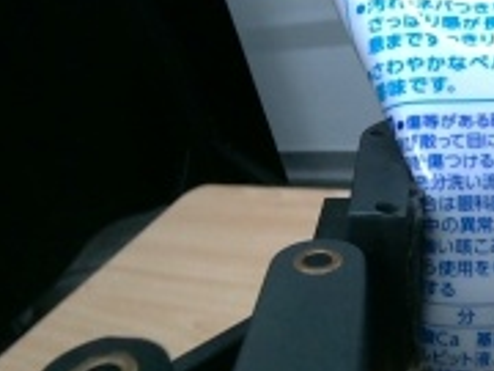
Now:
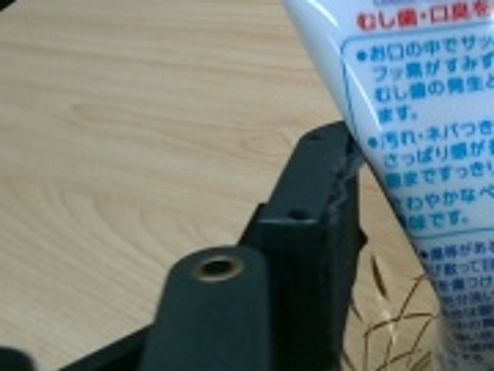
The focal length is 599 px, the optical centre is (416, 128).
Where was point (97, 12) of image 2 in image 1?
[206, 243]
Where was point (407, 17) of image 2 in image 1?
moved
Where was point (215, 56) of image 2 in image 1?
hidden
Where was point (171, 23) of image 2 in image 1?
[263, 252]
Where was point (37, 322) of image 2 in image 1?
out of view
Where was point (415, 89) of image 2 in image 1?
moved
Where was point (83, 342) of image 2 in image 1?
out of view
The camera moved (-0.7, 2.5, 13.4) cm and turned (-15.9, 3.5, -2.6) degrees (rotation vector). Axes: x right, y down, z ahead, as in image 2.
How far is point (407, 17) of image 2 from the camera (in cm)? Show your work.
Same point in image 1: it moved, so can't triangulate
Estimated depth ≈ 7.9 cm
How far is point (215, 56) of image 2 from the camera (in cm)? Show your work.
Same point in image 1: hidden, so can't triangulate
Estimated depth ≈ 35.4 cm
